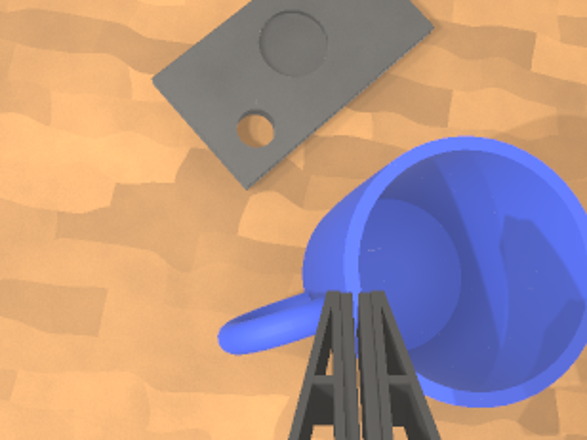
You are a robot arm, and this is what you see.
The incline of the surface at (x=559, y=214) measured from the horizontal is 89 deg.
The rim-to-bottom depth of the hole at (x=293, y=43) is 3 mm.
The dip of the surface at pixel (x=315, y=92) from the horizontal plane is 0 deg.
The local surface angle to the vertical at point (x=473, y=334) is 1 deg.
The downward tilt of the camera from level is 81 deg.
